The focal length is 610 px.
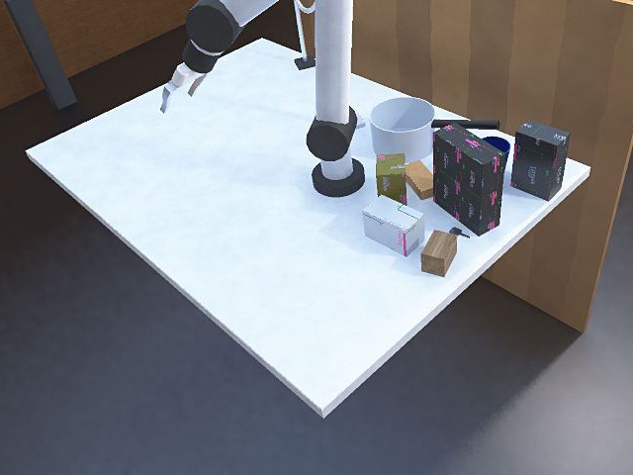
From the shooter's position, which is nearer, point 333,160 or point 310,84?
point 333,160

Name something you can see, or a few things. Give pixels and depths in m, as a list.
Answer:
- block (438, 252): 1.230 m
- box (468, 178): 1.262 m

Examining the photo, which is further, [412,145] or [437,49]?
[437,49]

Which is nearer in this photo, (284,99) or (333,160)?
(333,160)

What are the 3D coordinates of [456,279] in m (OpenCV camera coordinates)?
(0.286, 0.086, 1.241)

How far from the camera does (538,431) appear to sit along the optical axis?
1.824m

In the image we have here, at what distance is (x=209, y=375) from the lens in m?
2.156

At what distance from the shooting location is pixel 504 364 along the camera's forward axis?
2015 mm

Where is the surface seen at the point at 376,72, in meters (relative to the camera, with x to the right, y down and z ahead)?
(0.210, -0.579, 2.153)

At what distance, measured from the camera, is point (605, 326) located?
2071 mm

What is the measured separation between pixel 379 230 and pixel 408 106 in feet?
1.530

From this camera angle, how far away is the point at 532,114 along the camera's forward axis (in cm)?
173.3

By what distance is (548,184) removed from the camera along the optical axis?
135.0 cm

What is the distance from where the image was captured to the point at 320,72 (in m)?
1.304

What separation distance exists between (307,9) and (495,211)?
839mm

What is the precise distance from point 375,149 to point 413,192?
0.192 m

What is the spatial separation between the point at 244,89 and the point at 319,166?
56.4cm

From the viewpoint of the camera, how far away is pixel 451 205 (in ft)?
4.485
